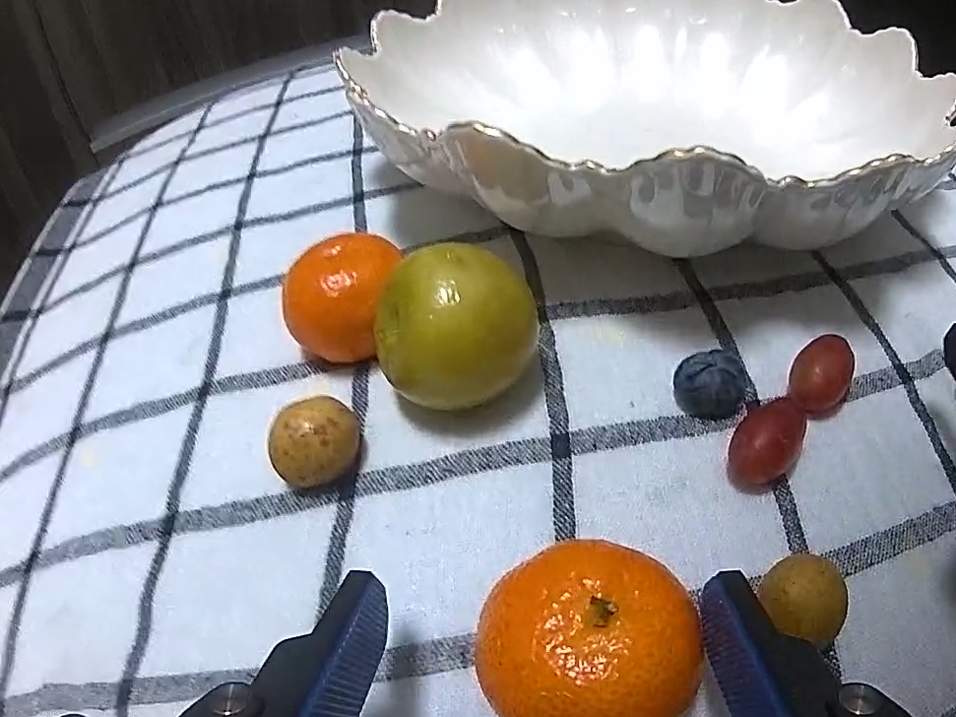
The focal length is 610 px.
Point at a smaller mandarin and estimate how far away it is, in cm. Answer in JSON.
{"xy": [334, 282], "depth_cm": 17.7}
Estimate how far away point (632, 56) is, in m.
0.323
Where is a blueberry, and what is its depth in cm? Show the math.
Pixel: (711, 380)
Edges: (672, 384), (747, 384)
Size in the image = 747 − 672 = 75 px
Actual size ≈ 2.2 cm
Distance from the camera = focal length × actual size / size in the image = 610 × 2.2 / 75 = 17.9 cm
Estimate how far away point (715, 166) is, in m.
0.143
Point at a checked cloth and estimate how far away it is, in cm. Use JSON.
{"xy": [115, 554], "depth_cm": 15.2}
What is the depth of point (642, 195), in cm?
16.0
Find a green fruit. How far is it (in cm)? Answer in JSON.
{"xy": [454, 313], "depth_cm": 15.3}
